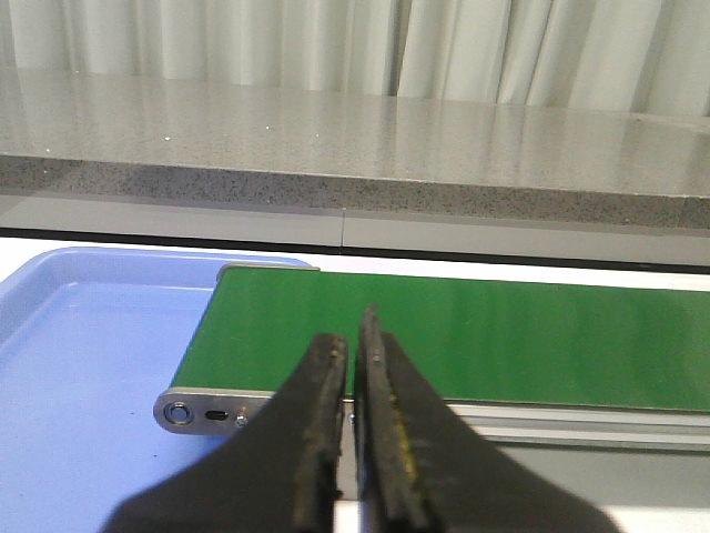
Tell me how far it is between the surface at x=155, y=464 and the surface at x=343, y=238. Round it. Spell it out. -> thirty-five centimetres
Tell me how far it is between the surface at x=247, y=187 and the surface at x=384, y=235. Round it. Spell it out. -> sixteen centimetres
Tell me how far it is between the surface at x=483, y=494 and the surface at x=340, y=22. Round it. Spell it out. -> one hundred nine centimetres
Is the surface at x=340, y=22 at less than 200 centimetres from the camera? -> yes
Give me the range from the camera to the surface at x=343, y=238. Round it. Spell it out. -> sixty-three centimetres
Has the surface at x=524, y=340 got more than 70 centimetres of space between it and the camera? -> no
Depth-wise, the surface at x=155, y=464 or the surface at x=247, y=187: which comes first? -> the surface at x=155, y=464
